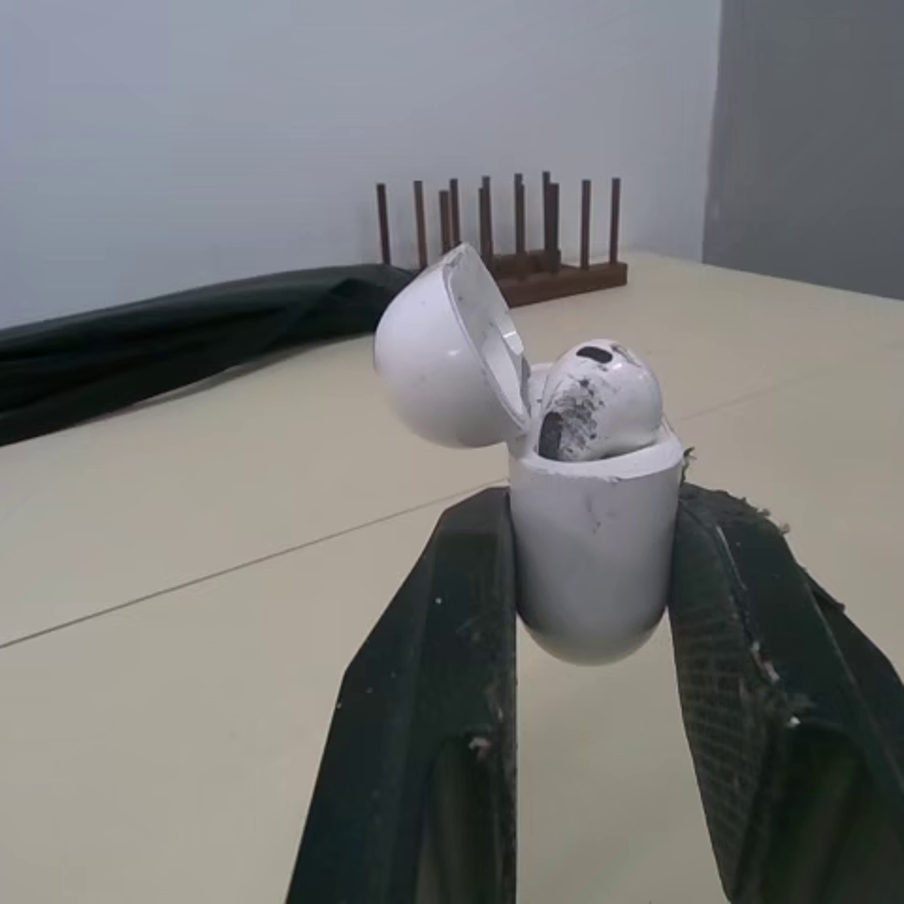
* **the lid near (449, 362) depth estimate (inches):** 3.0
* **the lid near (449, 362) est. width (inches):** 0.7
